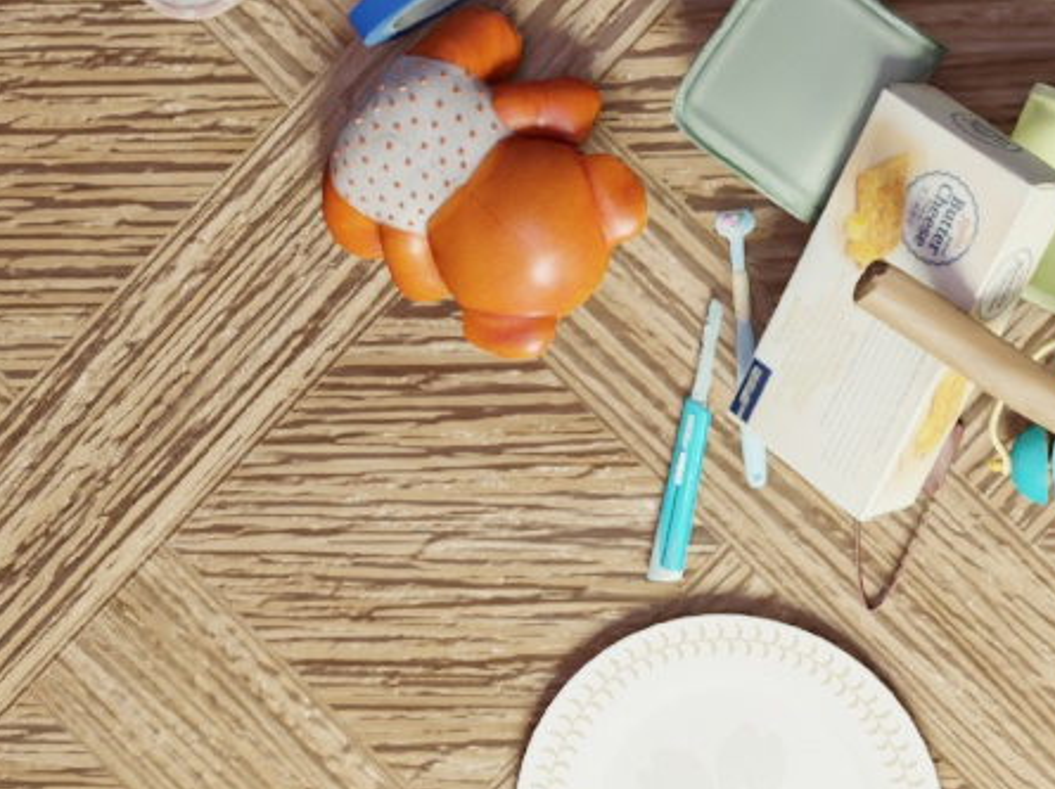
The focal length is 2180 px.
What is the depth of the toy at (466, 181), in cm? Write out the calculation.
Opposite edges: (361, 92), (601, 277)
Actual size ≈ 16.7 cm
Size in pixels = √((601 - 361)² + (277 - 92)²) = 303 px
Depth = focal length · actual size / size in pixels = 2180 · 16.7 / 303 = 120.2 cm
